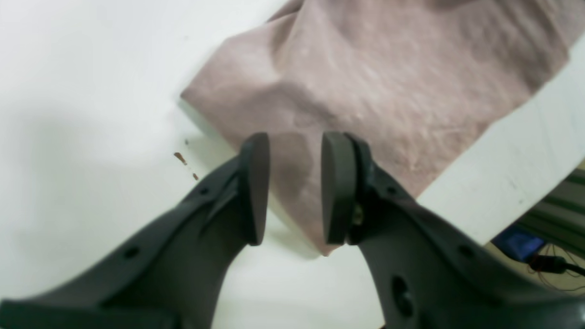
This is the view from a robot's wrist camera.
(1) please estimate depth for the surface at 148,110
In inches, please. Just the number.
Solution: 6.7
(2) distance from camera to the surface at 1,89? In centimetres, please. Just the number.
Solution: 16.9
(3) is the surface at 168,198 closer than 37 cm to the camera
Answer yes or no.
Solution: yes
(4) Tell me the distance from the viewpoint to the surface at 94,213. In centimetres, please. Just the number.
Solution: 18.1
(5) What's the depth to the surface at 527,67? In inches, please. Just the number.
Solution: 6.4
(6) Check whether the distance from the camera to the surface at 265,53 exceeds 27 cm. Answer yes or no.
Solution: no
